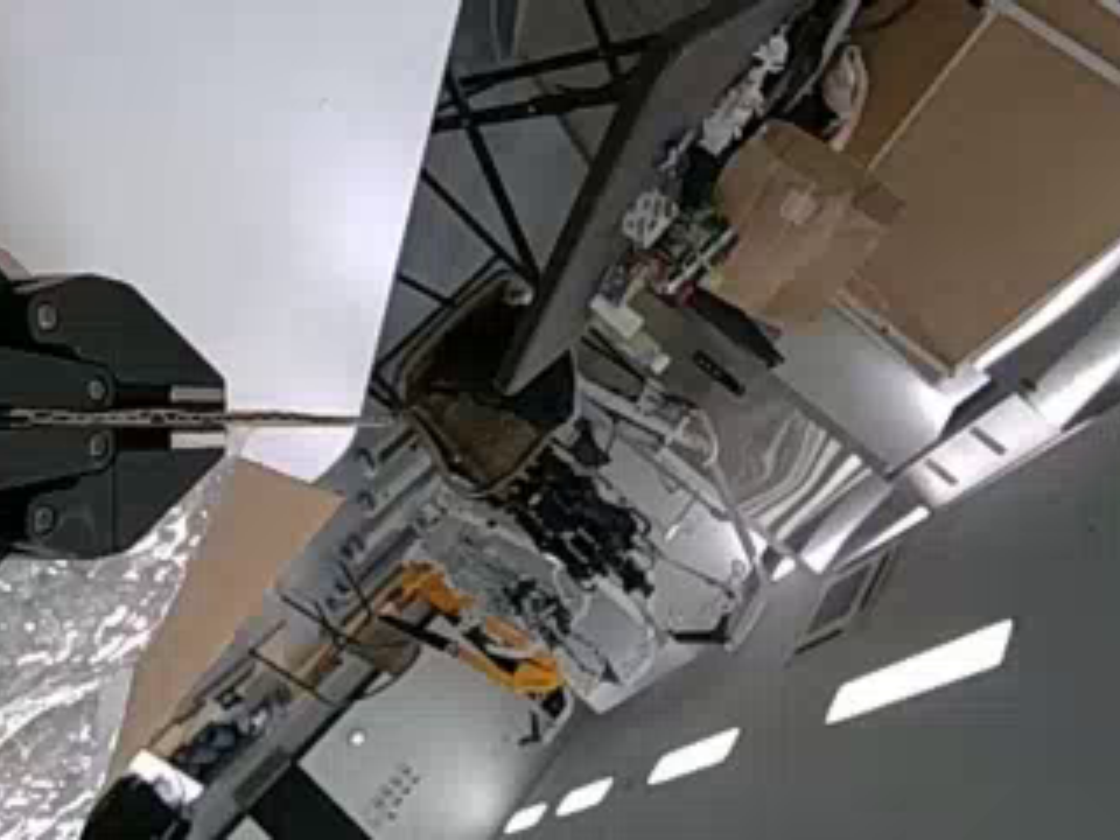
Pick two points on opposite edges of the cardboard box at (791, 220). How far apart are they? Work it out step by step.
Real size ≈ 36.7 cm
Edge pixels: (732, 302), (839, 155)
Apparent size = sqrt((839 - 732)^2 + (302 - 155)^2) = 182 px
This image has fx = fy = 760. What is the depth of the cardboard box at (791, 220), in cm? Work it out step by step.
Depth = focal length * real size / apparent size = 760 * 36.7 / 182 = 153.3 cm
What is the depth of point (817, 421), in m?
4.463
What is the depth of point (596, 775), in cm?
757.8
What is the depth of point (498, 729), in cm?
974.3
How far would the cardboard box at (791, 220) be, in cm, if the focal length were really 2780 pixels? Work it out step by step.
Depth = focal length * real size / apparent size = 2780 * 36.7 / 182 = 560.6 cm
